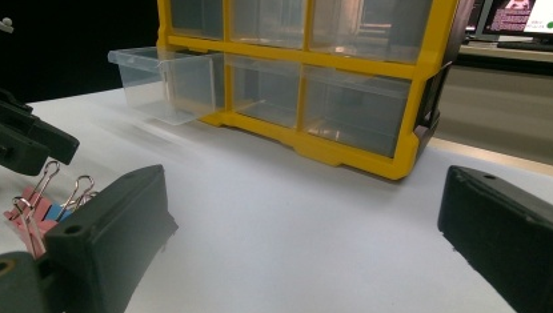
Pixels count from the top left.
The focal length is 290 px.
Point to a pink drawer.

This photo doesn't show any pink drawer.

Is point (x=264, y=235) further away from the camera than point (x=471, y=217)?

yes

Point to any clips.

(x=41, y=205)

